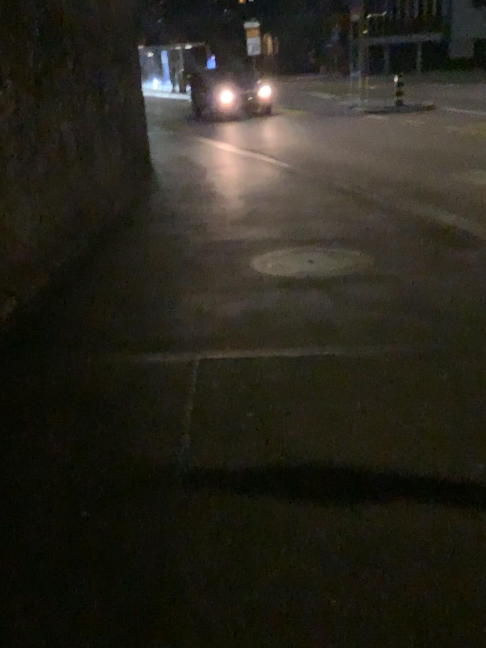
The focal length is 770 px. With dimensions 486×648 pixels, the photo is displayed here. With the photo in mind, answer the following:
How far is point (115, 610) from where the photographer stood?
2.22 meters

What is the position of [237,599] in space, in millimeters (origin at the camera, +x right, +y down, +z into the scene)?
(-16, 815, 2255)

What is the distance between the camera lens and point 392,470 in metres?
2.97

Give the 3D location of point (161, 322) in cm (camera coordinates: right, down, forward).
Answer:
(-50, -1, 481)

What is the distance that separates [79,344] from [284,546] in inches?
91.5

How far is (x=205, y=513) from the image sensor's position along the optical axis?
2.73 metres

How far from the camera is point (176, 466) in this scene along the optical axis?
3059mm

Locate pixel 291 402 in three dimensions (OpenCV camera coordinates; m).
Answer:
(0.23, 0.37, 3.61)

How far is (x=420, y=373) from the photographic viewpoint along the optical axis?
3892mm

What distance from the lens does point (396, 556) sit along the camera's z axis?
2.44 meters

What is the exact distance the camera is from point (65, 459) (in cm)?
313

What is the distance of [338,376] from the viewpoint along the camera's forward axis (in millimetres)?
3878

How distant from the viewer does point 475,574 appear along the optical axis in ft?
7.69
